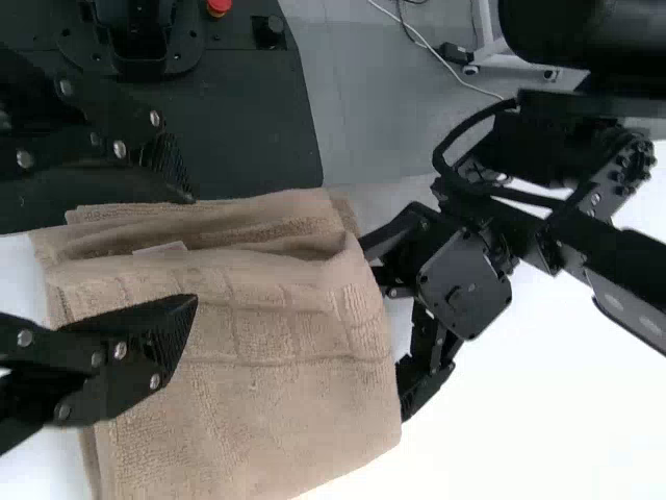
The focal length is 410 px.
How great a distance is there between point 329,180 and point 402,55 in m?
0.499

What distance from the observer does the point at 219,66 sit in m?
0.728

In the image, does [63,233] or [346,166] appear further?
[346,166]

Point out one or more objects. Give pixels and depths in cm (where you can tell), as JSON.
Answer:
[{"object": "towel", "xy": [281, 365], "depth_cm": 26.0}, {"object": "small white label", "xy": [159, 249]}]

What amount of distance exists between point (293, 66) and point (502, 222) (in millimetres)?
669

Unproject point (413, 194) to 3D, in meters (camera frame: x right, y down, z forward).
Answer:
(0.065, -0.046, 0.351)

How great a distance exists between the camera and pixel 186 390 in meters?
0.250

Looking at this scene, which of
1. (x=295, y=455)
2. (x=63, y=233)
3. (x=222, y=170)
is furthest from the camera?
(x=222, y=170)

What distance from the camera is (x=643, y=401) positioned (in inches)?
19.77

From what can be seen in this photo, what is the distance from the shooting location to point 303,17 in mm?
1170

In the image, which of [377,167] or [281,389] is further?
[377,167]

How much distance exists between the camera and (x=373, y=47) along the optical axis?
1.267 metres

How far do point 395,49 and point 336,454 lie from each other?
129.6 cm

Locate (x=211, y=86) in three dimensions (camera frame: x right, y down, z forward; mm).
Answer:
(-223, -285, 722)

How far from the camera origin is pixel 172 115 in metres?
0.692

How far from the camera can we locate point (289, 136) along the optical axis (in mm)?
788

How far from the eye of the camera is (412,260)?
0.248m

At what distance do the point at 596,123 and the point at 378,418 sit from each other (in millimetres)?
229
